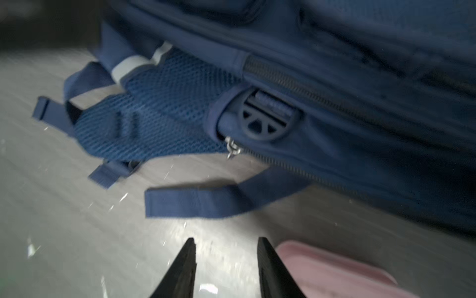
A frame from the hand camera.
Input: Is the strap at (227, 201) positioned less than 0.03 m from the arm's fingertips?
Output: Nope.
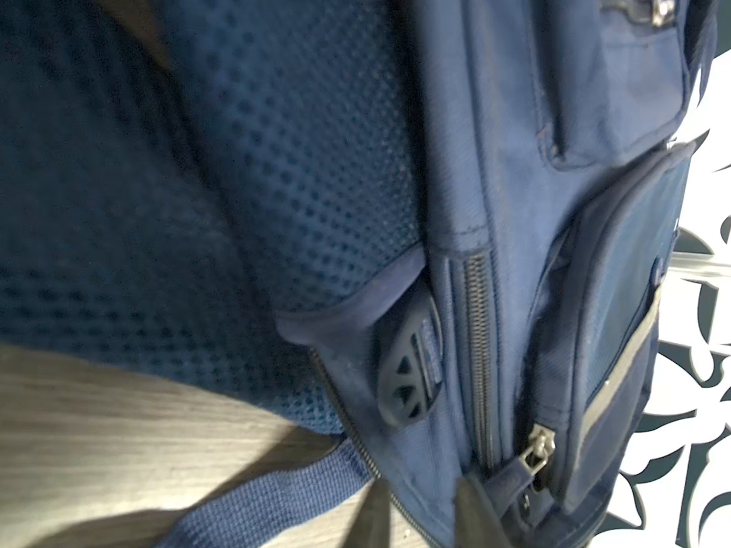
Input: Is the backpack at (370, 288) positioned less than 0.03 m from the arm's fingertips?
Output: Nope.
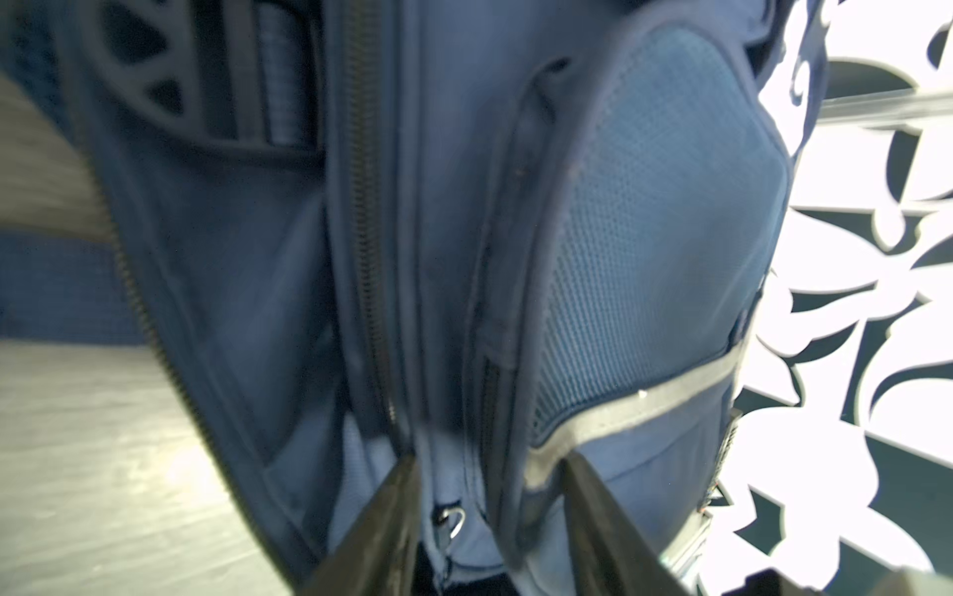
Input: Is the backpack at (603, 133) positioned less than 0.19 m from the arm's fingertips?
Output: Yep.
